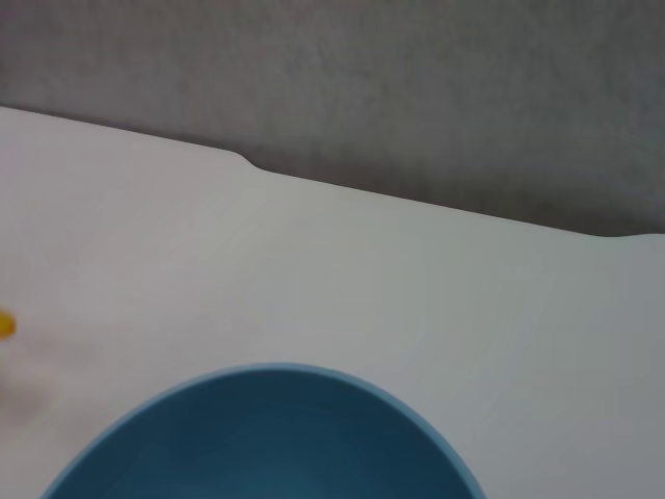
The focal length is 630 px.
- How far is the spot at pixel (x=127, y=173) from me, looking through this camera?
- Roughly 0.607 m.
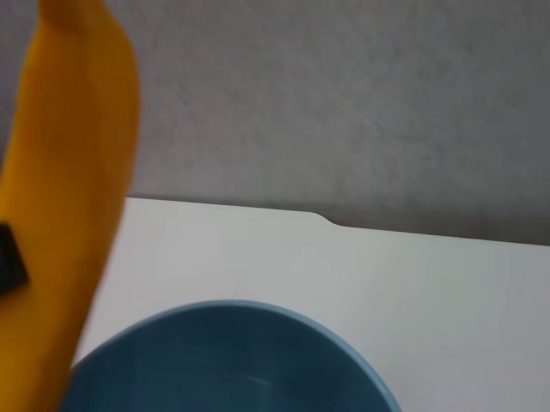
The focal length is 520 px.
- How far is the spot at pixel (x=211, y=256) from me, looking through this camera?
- Roughly 0.621 m.
